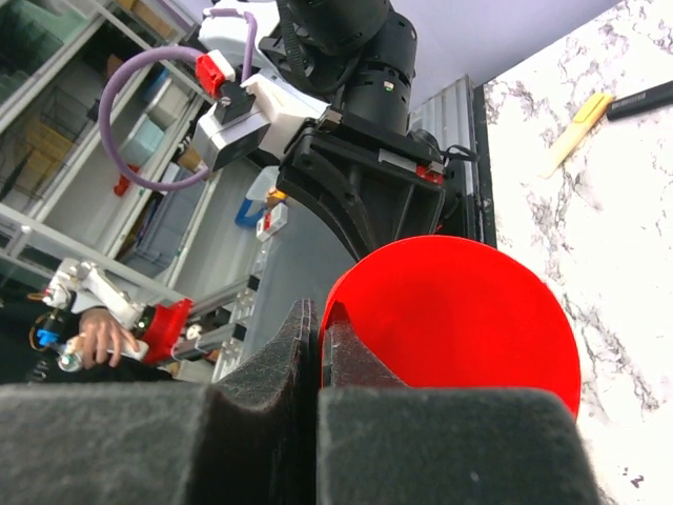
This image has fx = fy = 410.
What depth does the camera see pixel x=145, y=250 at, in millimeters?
2005 millimeters, roughly.
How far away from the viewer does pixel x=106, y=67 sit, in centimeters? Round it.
Approximately 231 centimeters.
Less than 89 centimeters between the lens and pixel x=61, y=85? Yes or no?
No
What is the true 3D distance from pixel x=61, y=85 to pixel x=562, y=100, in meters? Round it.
It comes to 2.44 meters.
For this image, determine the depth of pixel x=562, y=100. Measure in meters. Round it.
Approximately 0.54 meters.
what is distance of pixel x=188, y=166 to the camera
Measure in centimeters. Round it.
Somewhere near 239 centimeters.
